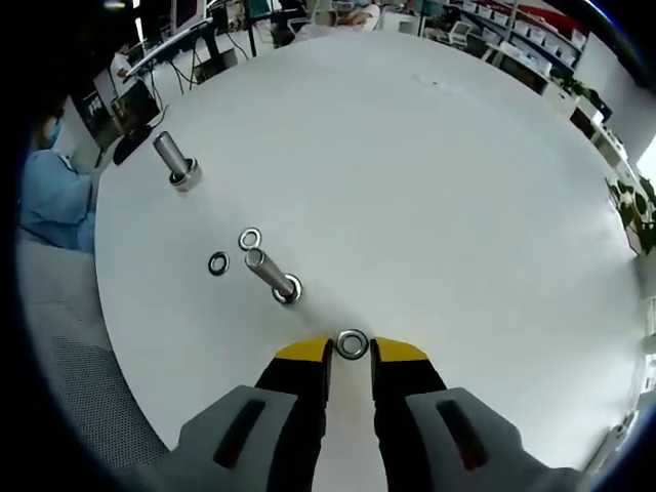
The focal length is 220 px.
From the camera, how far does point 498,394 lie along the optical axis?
3.78 inches

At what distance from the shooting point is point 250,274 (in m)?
0.138

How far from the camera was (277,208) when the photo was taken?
16.1 cm

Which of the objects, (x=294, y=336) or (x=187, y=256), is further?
(x=187, y=256)

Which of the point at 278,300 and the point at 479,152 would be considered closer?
the point at 278,300

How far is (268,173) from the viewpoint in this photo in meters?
0.177

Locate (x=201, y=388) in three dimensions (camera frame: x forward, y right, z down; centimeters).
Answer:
(10.1, -9.9, 10.0)

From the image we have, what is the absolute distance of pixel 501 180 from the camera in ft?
0.581

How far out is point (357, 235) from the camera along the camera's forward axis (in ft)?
0.492

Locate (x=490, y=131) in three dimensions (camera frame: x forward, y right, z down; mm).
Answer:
(219, 204, -156)

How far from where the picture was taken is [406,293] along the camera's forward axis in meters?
0.132

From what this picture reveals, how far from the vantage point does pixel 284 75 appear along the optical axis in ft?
0.955

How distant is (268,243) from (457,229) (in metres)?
0.143

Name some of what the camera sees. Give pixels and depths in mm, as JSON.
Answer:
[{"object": "worktop", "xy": [431, 174], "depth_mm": 175}]

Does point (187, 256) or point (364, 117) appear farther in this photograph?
point (364, 117)

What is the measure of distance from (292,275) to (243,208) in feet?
0.241

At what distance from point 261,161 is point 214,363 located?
0.176 m

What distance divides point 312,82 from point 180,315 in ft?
1.132
